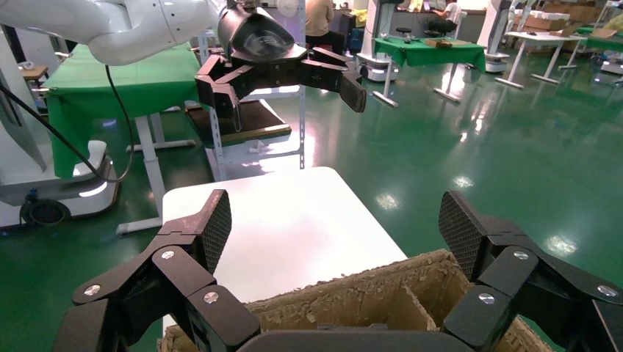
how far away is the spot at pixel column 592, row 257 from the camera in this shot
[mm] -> 1861 millimetres
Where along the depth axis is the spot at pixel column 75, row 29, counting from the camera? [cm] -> 48.9 centimetres
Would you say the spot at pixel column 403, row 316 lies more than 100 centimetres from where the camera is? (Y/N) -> N
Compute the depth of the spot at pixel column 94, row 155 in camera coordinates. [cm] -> 174.7 centimetres
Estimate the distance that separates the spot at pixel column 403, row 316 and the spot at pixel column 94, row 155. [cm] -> 189.1 centimetres
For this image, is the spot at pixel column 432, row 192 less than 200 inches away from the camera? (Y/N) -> Y
